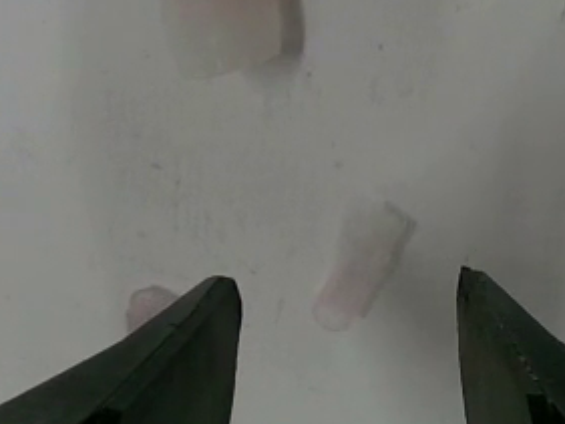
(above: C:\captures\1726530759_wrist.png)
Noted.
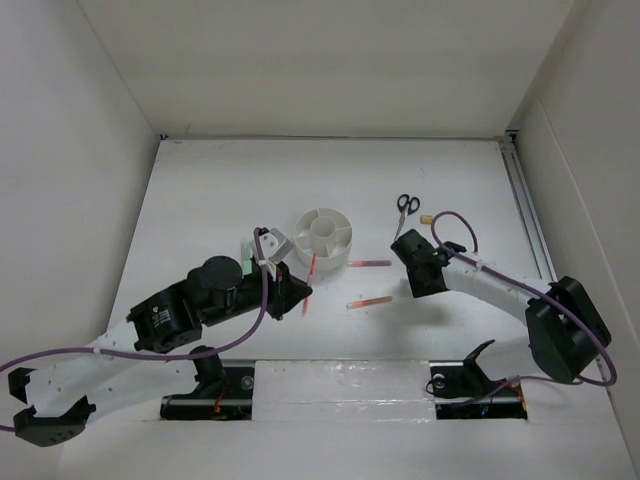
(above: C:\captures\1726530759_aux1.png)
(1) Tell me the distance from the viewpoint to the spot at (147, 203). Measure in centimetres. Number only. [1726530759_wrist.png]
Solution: 19.9
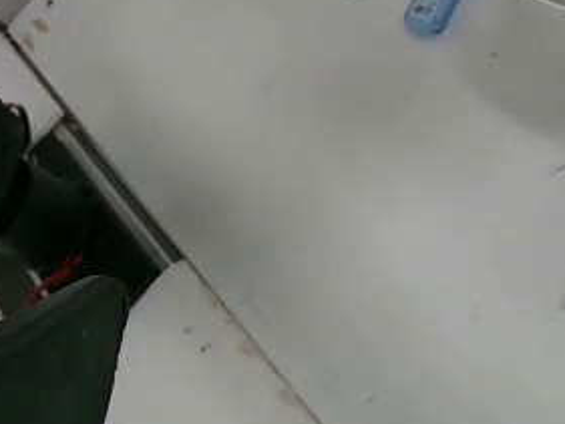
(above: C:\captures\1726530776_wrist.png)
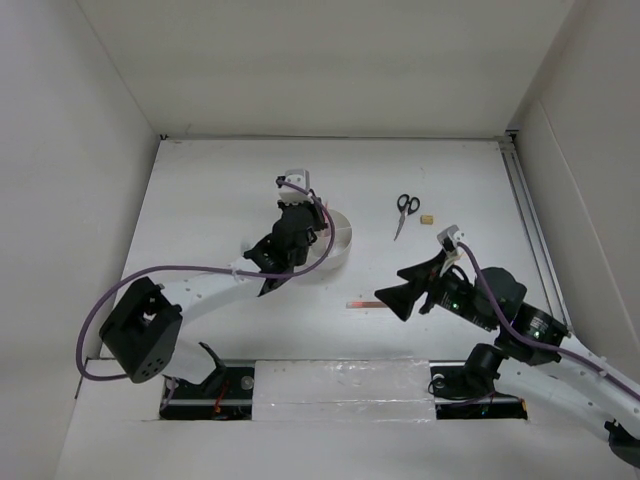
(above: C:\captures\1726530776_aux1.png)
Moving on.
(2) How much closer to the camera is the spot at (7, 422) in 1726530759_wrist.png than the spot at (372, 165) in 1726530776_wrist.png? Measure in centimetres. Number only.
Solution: 37.8
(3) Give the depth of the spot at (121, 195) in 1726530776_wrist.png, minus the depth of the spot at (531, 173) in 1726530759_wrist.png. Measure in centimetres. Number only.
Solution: 42.7
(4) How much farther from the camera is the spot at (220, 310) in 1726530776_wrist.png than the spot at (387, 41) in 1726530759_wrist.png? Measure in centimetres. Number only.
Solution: 33.4
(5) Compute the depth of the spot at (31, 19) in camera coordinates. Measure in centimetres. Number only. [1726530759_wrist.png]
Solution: 18.7
